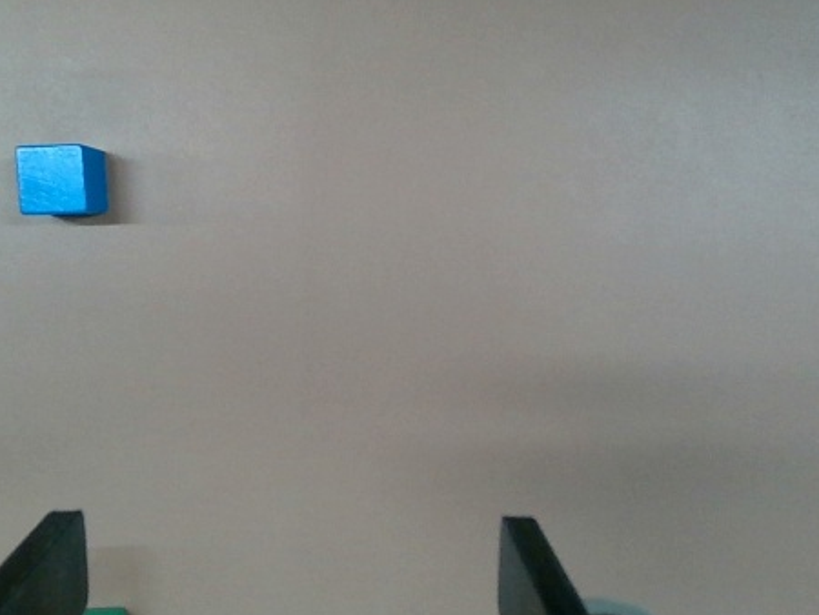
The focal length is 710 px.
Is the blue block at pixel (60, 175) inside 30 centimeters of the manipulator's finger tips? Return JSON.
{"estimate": false}
